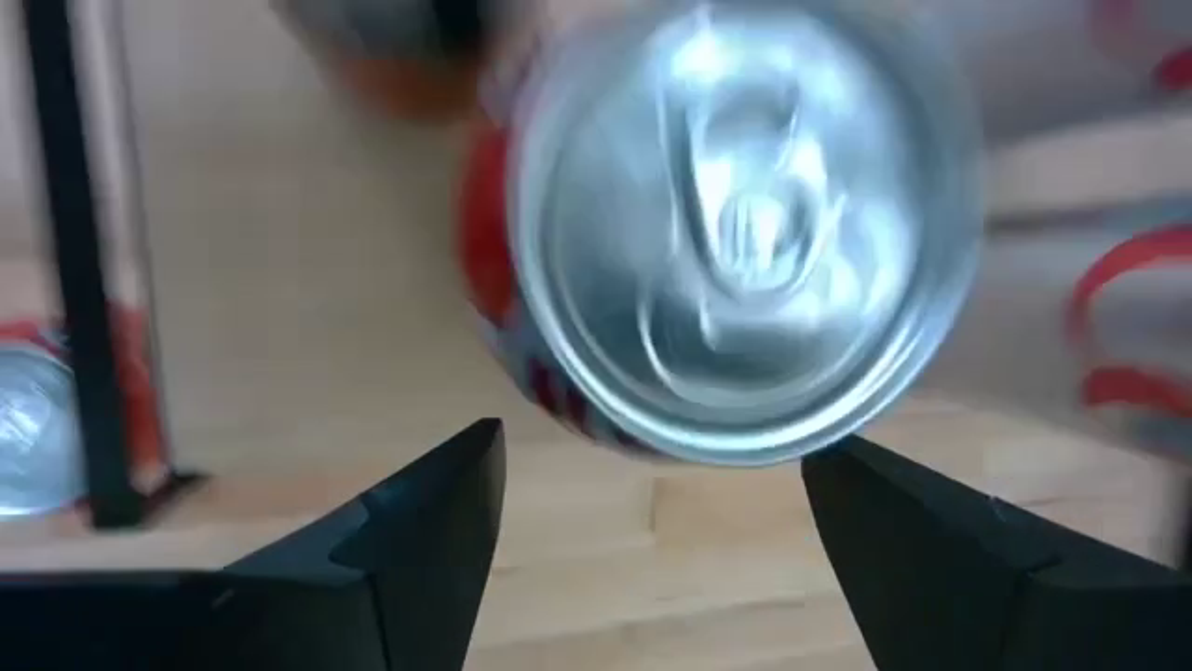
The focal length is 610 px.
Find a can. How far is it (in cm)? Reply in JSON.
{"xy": [1066, 353], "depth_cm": 14.4}
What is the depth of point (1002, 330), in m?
0.162
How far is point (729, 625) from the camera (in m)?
0.390
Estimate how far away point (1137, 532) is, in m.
0.445
